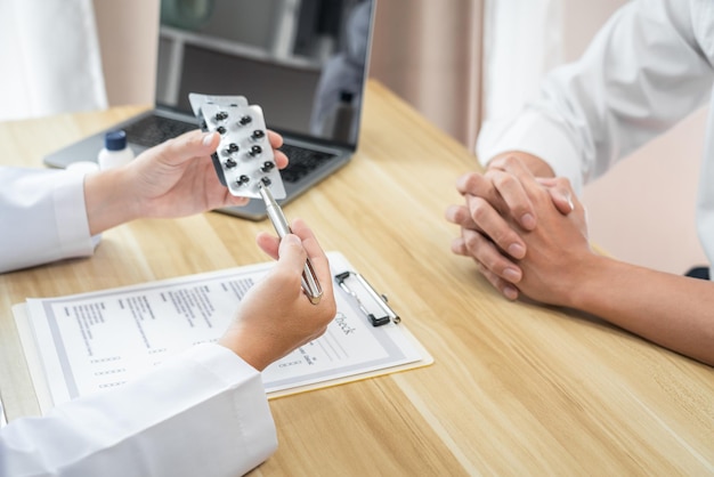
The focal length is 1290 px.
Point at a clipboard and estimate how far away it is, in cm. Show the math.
Position in the image: (273, 379)
Edges: (23, 341), (406, 331)
Size in pixels = sqrt((406 - 23)^2 + (341 - 331)^2) = 383 px
Actual size ≈ 29.8 cm
Depth = focal length * actual size / size in pixels = 1290 * 29.8 / 383 = 100.4 cm
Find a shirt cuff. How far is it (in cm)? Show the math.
Position in the image: (532, 143)
Edges: (481, 127), (578, 159)
Size in pixels = sqrt((578 - 481)^2 + (159 - 127)^2) = 102 px
Actual size ≈ 10.3 cm
Depth = focal length * actual size / size in pixels = 1290 * 10.3 / 102 = 130.3 cm
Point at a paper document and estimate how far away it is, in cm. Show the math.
Position in the image: (187, 321)
Edges: (23, 334), (413, 338)
Size in pixels = sqrt((413 - 23)^2 + (338 - 334)^2) = 390 px
Actual size ≈ 30.4 cm
Depth = focal length * actual size / size in pixels = 1290 * 30.4 / 390 = 100.6 cm
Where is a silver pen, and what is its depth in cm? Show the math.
Position in the image: (284, 231)
Edges: (260, 183), (318, 302)
Size in pixels = sqrt((318 - 260)^2 + (302 - 183)^2) = 132 px
Actual size ≈ 10.0 cm
Depth = focal length * actual size / size in pixels = 1290 * 10.0 / 132 = 97.7 cm
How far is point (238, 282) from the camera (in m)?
1.086
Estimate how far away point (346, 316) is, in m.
1.045
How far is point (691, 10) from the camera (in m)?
1.267
